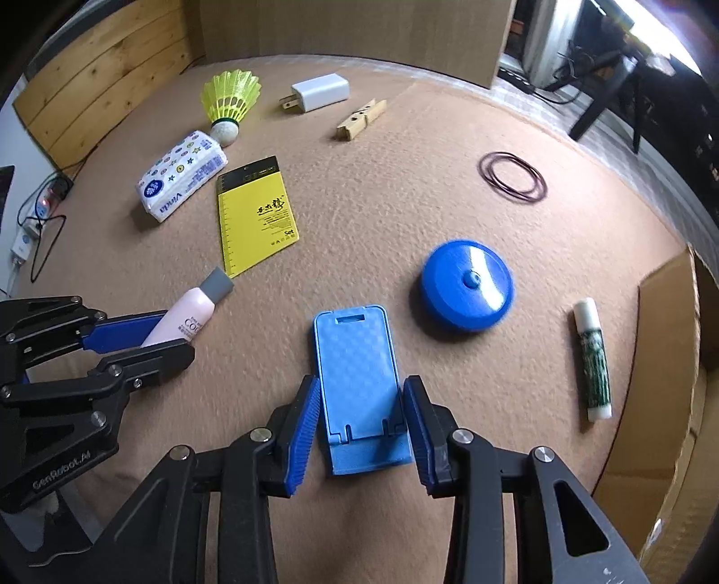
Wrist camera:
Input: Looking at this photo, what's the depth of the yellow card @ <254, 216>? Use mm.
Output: 165 millimeters from the camera.
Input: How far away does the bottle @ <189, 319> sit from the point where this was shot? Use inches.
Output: Somewhere near 5.0 inches.
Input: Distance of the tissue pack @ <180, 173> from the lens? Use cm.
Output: About 15.8 centimeters.
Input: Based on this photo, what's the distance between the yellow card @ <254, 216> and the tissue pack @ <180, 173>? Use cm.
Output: Best guess: 7.9 centimeters.
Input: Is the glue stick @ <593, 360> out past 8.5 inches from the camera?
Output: No.
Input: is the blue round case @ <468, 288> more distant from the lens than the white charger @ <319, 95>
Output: No.
